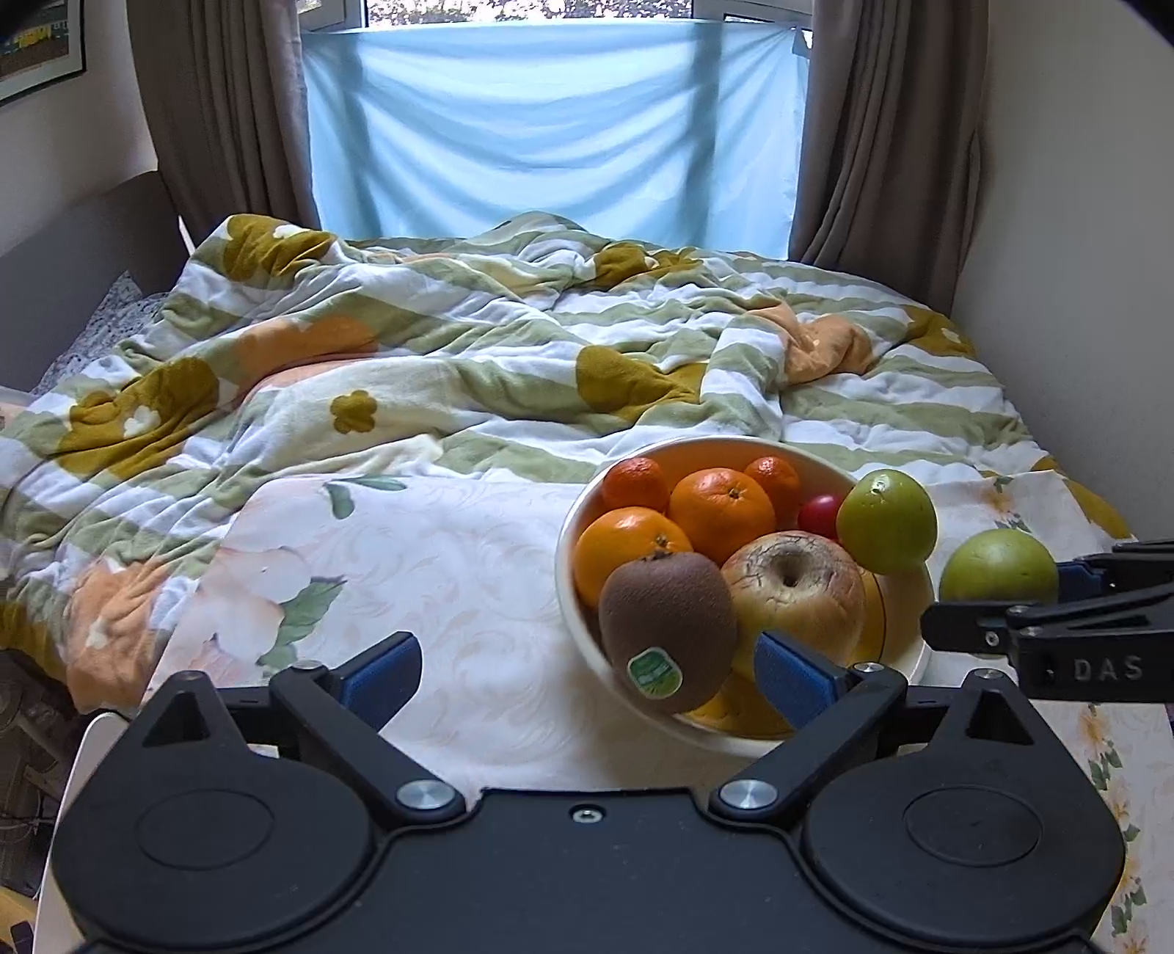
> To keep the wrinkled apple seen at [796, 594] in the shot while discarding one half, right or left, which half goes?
left
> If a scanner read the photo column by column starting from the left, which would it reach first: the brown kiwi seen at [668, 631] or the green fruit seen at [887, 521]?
the brown kiwi
